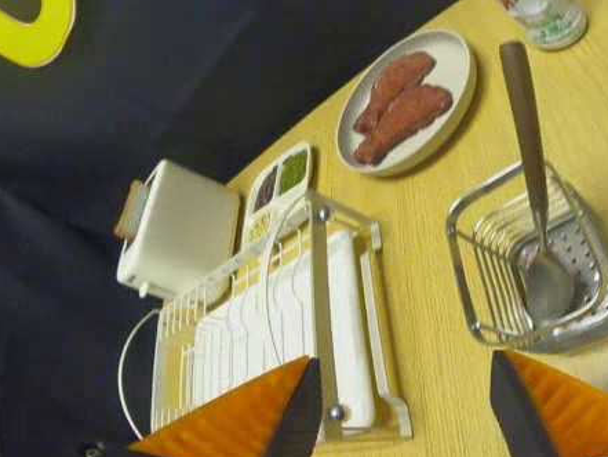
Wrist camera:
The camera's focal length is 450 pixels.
[INFO] pixel [190, 240] depth value (millimetres): 670
[INFO] pixel [320, 72] / pixel [517, 314] distance (millimetres): 577
[INFO] line length pixel [190, 240] to pixel [79, 109] (millimetres): 418
[INFO] pixel [517, 314] depth estimate (millimetres): 270
[INFO] measured depth of pixel [320, 72] (millimetres): 705
[INFO] pixel [208, 399] distance from viewpoint (millimetres): 567
[INFO] range to pixel [79, 109] (millimetres): 797
